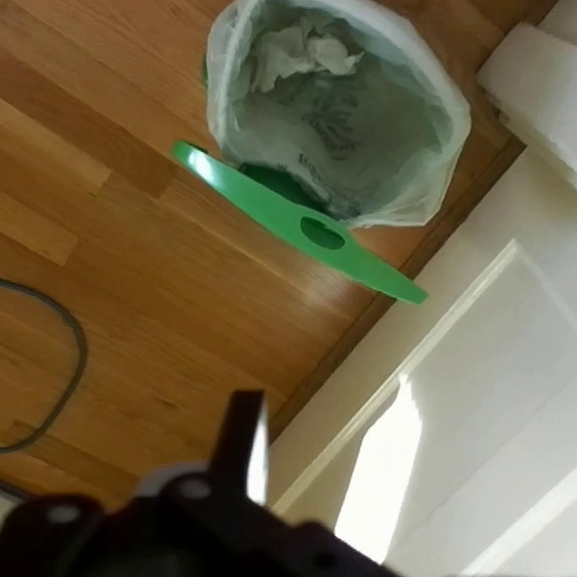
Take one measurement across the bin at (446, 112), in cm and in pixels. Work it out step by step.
True size ~ 28.0 cm
Edge pixels: (208, 93), (453, 169)
Size in pixels = sqrt((453 - 208)**2 + (169 - 93)**2) = 257 px
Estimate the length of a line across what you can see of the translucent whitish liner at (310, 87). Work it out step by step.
True size ~ 29.7 cm
Edge pixels: (208, 34), (455, 163)
Size in pixels = sqrt((455 - 208)**2 + (163 - 34)**2) = 279 px
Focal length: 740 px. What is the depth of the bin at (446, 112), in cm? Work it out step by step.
Distance from the camera = focal length * true size / size in pixels = 740 * 28.0 / 257 = 80.6 cm
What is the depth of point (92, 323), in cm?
112.9
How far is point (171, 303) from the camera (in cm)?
112.1
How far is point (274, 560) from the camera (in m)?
0.09
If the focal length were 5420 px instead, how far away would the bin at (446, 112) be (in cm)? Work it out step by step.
Distance from the camera = focal length * true size / size in pixels = 5420 * 28.0 / 257 = 590.5 cm
